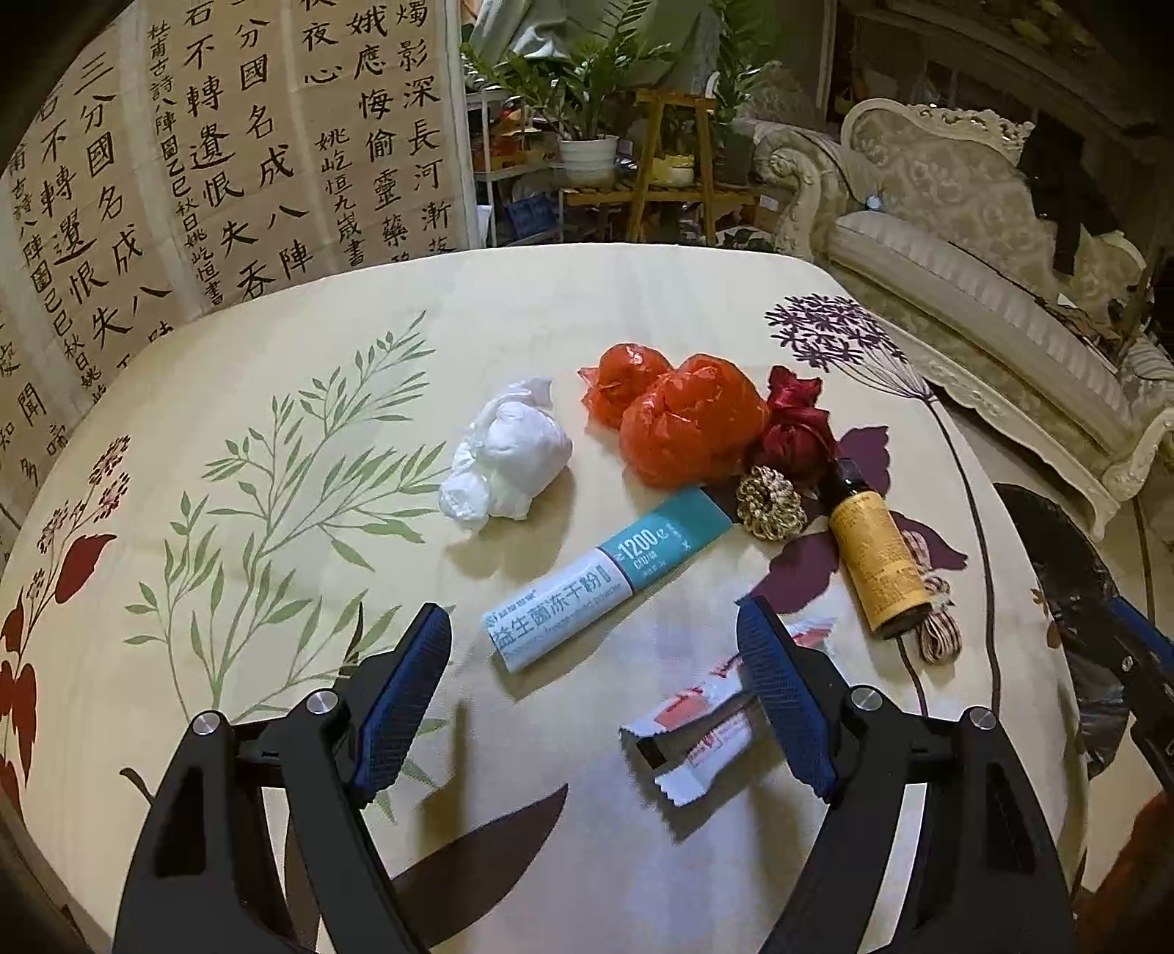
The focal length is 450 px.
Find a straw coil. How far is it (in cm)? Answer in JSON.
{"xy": [771, 503], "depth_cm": 15.5}
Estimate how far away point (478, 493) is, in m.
0.150
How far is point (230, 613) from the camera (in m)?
0.135
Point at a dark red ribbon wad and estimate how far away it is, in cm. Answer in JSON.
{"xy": [797, 430], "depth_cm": 16.0}
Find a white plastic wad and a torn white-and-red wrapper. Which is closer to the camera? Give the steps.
White plastic wad: at (511, 463), depth: about 14.7 cm
Torn white-and-red wrapper: at (723, 744), depth: about 11.4 cm
Compare the depths: 11.4 < 14.7
Closer to the camera: torn white-and-red wrapper
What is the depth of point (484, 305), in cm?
27.6
